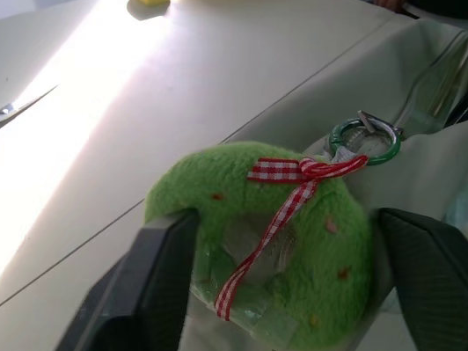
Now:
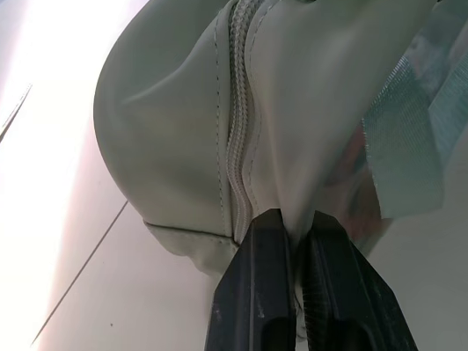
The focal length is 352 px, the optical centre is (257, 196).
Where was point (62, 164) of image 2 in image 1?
[67, 162]
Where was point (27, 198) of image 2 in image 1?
[20, 180]
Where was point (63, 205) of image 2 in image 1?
[55, 198]
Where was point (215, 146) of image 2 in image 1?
hidden
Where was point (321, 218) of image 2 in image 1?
on the gripper
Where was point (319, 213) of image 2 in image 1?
on the gripper
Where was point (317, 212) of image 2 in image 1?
on the gripper
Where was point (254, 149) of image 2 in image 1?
hidden
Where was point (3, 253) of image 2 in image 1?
out of view
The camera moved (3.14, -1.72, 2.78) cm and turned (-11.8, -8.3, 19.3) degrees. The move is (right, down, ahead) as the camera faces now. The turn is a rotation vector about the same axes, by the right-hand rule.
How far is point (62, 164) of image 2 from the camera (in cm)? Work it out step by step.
In image 1: (67, 162)
Lens distortion: small
With the camera's turn undone = (67, 162) rotated by (11.8, 8.3, -19.3) degrees = (112, 147)
Shift in x = 112 − 62 = 50 px
Pixels from centre = 112 − 257 = -145 px
Depth = (focal length × move right − pixels from centre × move ahead) ÷ shift = (352 × 3.14 − (-145) × 2.78) ÷ 50 = (1105.28 − (-403.1)) ÷ 50 = 1508.38 ÷ 50 = 30.2 cm
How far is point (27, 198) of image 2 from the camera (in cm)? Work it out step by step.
In image 1: (20, 180)
Lens distortion: small
With the camera's turn undone = (20, 180) rotated by (11.8, 8.3, -19.3) degrees = (81, 178)
Shift in x = 81 − 27 = 54 px
Pixels from centre = 81 − 257 = -176 px
Depth = (focal length × move right − pixels from centre × move ahead) ÷ shift = (352 × 3.14 − (-176) × 2.78) ÷ 54 = (1105.28 − (-489.28)) ÷ 54 = 1594.56 ÷ 54 = 29.5 cm
